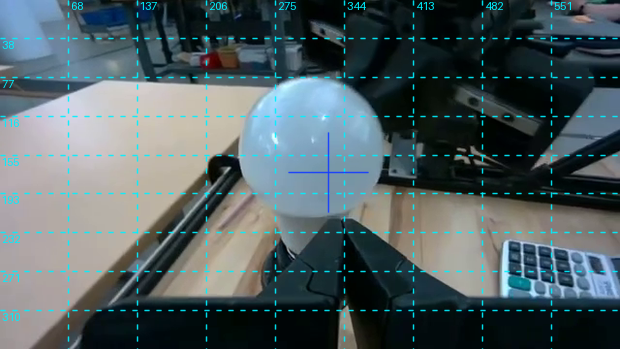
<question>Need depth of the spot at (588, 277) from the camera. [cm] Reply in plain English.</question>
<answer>The depth at the spot at (588, 277) is 36.3 centimeters.</answer>
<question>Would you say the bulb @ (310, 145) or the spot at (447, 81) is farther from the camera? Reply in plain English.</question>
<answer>Between the bulb @ (310, 145) and the spot at (447, 81), the one lying at greater depth is the spot at (447, 81).</answer>
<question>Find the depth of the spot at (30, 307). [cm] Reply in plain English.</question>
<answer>The spot at (30, 307) sits 37.9 centimeters from the camera.</answer>
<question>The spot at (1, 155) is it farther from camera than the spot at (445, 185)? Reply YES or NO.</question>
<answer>YES</answer>
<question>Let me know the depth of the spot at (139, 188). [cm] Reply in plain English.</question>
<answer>The spot at (139, 188) appears at a camera distance of 58.2 centimeters.</answer>
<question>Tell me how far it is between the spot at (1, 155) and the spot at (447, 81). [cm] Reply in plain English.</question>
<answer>The spot at (1, 155) and the spot at (447, 81) are 95.4 centimeters apart.</answer>
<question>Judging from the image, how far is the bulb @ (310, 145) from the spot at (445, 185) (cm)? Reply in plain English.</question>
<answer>The 3D distance between the bulb @ (310, 145) and the spot at (445, 185) comes to 48.5 centimeters.</answer>
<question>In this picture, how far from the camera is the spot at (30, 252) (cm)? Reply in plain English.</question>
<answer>The spot at (30, 252) sits 45.5 centimeters from the camera.</answer>
